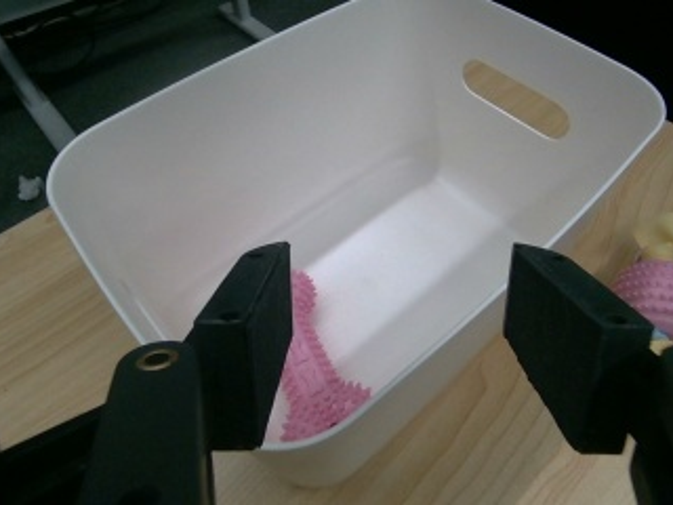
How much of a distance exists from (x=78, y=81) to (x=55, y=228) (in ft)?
4.634

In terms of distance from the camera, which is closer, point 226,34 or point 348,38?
point 348,38

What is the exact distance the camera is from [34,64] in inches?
61.57

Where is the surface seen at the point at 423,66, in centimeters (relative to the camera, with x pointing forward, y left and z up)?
(32.3, -6.3, 13.3)

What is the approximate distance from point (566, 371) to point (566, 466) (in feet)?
0.764

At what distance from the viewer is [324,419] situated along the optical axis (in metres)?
0.243

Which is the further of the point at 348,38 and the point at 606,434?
the point at 348,38

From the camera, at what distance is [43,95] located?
1426 millimetres

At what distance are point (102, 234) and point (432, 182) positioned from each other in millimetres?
253

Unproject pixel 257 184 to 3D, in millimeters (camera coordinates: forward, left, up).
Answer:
(307, 52, 46)

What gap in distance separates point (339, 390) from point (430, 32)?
0.782 ft

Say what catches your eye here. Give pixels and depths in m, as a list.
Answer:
- cut-out handle [516, 97]: 0.454 m
- pink spiky toy [316, 365]: 0.268 m

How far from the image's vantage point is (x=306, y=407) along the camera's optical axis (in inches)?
9.91

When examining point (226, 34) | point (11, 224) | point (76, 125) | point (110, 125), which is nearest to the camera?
point (110, 125)

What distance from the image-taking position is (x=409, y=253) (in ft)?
1.122

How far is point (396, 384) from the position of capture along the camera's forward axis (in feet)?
0.472

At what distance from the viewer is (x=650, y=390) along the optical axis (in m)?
0.066

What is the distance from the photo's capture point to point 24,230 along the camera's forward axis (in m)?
0.365
